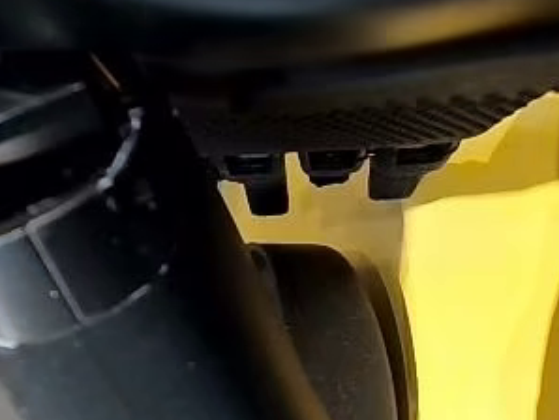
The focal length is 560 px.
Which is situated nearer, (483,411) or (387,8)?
(387,8)

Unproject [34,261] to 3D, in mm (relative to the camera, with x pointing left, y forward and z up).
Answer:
(20, 46, -4)

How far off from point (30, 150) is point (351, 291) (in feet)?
0.44

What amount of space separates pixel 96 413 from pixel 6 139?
0.083 ft

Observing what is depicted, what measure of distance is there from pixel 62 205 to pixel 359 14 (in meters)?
0.03

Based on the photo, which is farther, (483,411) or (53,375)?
(483,411)

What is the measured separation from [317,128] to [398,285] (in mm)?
123

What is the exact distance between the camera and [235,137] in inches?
2.79

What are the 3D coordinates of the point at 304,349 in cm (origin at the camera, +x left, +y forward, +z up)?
(-0.7, 15.3, -3.9)

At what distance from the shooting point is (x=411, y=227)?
17.9 centimetres

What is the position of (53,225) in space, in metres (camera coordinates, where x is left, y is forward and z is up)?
(0.018, 0.046, -0.001)

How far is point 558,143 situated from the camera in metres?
0.13

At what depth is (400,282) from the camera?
18.2cm

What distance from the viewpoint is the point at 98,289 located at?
0.154ft

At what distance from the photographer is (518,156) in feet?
0.46

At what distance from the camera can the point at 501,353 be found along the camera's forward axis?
137 millimetres

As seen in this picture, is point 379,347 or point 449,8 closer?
point 449,8

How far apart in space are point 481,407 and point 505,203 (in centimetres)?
5.2

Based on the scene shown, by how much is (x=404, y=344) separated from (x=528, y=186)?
0.210ft

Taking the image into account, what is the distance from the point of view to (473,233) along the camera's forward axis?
153 mm

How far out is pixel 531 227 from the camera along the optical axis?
134 millimetres
